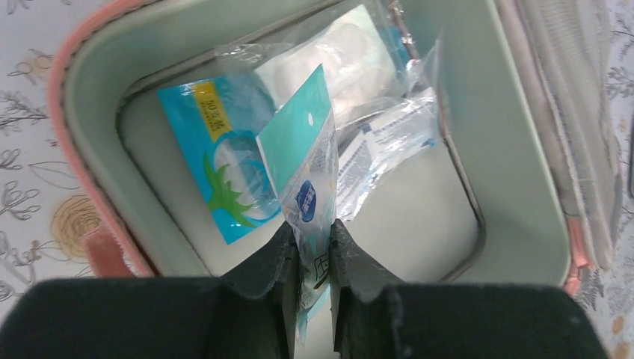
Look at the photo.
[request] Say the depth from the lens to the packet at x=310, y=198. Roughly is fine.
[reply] 0.11 meters.
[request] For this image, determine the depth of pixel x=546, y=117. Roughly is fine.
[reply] 0.19 meters.
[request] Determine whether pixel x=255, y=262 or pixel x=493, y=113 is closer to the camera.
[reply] Pixel x=255, y=262.
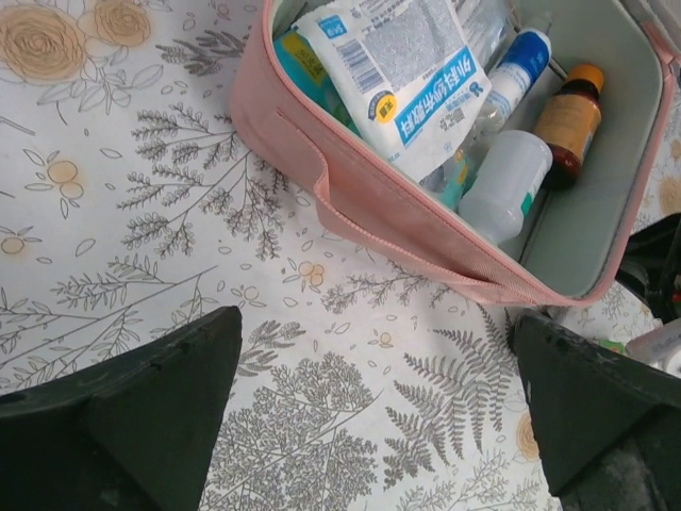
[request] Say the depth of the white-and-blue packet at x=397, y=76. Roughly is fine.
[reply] 0.26 meters.
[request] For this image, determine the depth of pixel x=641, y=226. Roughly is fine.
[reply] 0.42 meters.
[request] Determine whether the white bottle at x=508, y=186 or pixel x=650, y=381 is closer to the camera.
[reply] Pixel x=650, y=381.
